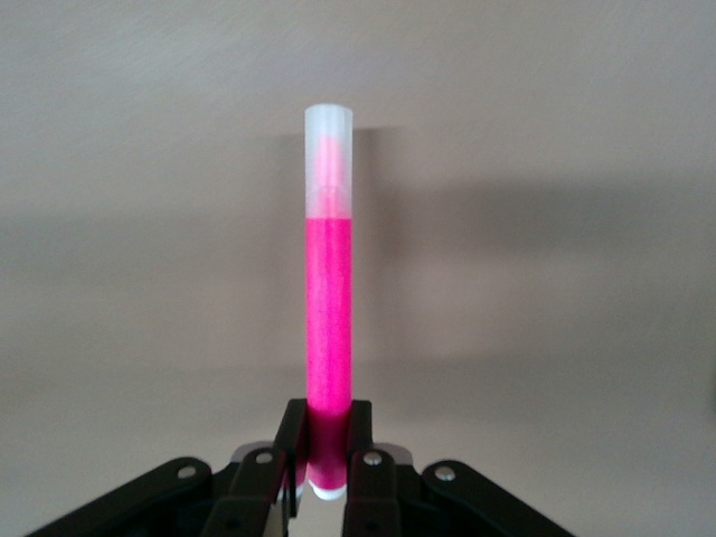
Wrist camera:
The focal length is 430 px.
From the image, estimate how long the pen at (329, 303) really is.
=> 12.8 centimetres
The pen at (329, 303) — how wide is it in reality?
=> 1.5 centimetres
